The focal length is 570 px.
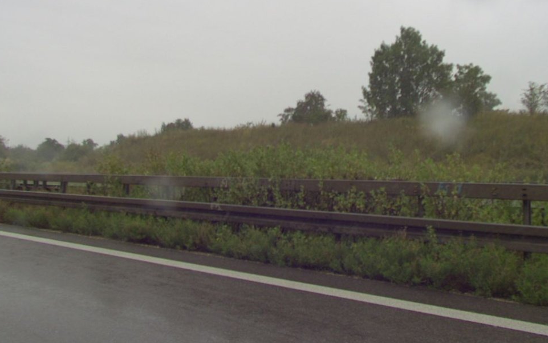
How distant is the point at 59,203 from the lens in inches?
508

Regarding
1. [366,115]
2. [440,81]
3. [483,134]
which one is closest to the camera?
[483,134]

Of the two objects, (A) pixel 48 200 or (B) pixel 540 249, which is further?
(A) pixel 48 200

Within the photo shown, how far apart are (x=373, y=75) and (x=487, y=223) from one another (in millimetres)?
51741

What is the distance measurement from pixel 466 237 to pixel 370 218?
136 centimetres

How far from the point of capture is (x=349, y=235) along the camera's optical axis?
820 centimetres

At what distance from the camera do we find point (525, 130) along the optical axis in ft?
114

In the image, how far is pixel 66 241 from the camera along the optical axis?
11.9 meters

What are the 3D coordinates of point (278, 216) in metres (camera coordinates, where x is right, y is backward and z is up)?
(0.07, -8.69, -0.66)

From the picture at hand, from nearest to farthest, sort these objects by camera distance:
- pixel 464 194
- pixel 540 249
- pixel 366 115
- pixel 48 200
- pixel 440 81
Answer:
pixel 540 249 → pixel 464 194 → pixel 48 200 → pixel 366 115 → pixel 440 81

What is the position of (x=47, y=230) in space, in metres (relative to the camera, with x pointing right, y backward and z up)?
(-5.10, -12.80, -1.28)

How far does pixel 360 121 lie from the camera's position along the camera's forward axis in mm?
45848

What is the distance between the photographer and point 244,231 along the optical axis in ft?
32.2

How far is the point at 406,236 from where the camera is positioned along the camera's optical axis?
696cm

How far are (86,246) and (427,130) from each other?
32.3 m

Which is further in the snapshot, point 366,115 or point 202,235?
point 366,115

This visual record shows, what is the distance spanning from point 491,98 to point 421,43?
30.4 feet

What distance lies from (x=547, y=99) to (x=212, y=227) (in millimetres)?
33955

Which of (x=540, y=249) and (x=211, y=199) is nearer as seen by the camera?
(x=540, y=249)

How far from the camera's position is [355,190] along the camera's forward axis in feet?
25.5

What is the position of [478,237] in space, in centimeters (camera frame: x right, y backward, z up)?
(237, -665, -74)

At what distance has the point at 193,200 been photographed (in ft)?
35.5

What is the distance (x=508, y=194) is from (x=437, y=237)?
3.12 feet
